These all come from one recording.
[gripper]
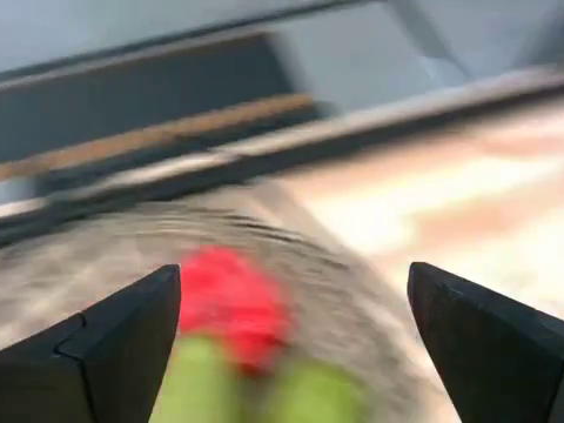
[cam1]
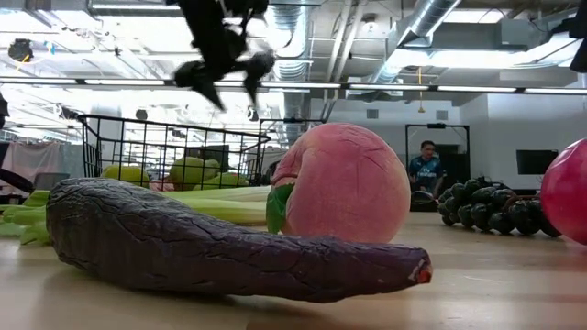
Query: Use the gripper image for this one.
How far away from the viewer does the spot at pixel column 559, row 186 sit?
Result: Roughly 0.4 m.
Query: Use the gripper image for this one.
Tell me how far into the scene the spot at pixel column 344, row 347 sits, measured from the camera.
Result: The depth is 0.3 m.
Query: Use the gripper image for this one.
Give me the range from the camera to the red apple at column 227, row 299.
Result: Its depth is about 0.2 m.
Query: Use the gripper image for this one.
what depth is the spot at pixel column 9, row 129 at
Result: Roughly 1.4 m.
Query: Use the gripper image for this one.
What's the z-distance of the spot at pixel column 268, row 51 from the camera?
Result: Maybe 1.7 m.
